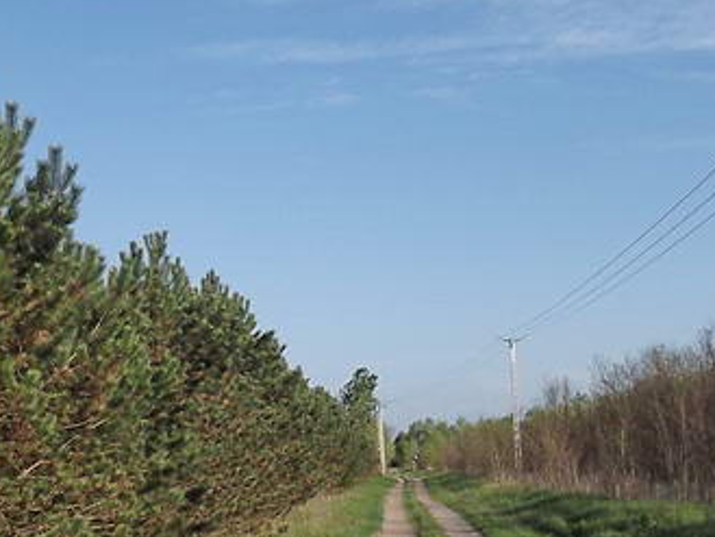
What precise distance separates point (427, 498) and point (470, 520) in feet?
81.0

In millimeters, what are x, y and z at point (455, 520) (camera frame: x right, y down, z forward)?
(3700, 9552, 34568)

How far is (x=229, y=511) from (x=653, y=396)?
843 inches

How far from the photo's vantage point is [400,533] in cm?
2959

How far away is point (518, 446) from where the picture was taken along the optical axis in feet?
172

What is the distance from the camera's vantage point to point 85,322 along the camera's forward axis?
1207 cm

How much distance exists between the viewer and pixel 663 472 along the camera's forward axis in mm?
35100

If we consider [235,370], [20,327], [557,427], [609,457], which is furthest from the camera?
[557,427]

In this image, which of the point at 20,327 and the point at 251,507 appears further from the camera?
the point at 251,507

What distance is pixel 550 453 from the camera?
1877 inches

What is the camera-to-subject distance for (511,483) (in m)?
51.2

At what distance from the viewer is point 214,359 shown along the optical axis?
20.3 meters

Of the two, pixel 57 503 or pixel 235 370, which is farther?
pixel 235 370

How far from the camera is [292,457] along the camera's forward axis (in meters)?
32.3

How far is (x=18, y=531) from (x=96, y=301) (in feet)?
10.6

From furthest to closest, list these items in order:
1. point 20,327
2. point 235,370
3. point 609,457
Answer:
point 609,457, point 235,370, point 20,327

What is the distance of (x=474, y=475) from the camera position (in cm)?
7495

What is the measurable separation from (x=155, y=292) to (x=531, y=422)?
4342 centimetres

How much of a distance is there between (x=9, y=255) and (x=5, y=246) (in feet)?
0.34

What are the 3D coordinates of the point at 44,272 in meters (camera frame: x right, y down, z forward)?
(-3.62, 0.07, 10.70)

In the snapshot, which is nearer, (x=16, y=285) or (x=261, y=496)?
(x=16, y=285)

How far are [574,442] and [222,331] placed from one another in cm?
3024

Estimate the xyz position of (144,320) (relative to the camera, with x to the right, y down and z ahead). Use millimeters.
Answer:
(-3480, 871, 15094)
